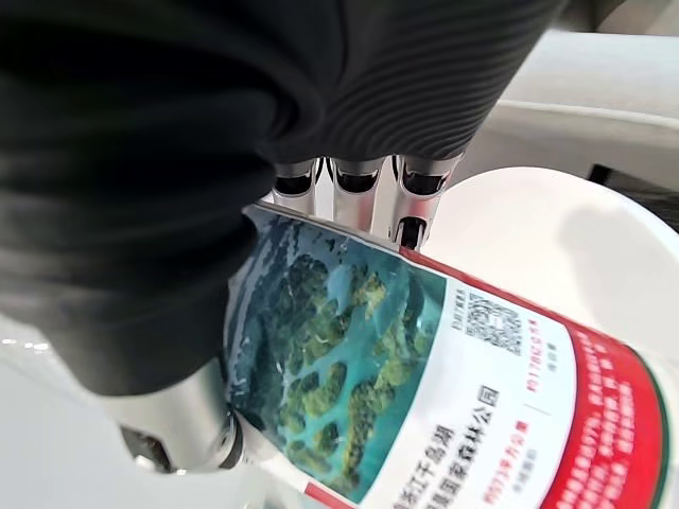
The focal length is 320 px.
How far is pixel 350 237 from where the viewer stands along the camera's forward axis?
90 mm

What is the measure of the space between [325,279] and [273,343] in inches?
0.82

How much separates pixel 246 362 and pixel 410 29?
0.076 meters

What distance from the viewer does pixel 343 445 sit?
7.1 centimetres

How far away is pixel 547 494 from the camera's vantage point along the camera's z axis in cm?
6.5

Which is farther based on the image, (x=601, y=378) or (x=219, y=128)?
(x=601, y=378)

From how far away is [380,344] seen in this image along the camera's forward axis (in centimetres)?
7.6

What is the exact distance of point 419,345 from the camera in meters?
0.076

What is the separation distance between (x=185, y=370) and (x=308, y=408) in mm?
29

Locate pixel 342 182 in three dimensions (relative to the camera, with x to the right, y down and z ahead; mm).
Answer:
(5, -35, 132)

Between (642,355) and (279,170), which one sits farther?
(279,170)

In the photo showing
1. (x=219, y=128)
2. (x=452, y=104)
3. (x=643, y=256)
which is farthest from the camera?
(x=643, y=256)

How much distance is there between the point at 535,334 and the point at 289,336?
62 mm

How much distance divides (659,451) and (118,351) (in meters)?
0.115

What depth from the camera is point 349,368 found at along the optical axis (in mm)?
75

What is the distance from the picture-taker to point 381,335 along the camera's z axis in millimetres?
77

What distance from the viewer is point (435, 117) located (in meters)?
0.070

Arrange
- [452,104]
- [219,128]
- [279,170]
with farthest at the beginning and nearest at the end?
[279,170] → [452,104] → [219,128]

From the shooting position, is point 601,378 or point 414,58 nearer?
point 414,58

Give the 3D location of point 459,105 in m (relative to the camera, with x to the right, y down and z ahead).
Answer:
(0.027, -0.034, 0.067)

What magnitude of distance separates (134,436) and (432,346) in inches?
2.76

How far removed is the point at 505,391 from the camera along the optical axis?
73 millimetres

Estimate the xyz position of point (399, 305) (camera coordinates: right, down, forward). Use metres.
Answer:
(0.017, 0.010, 0.079)
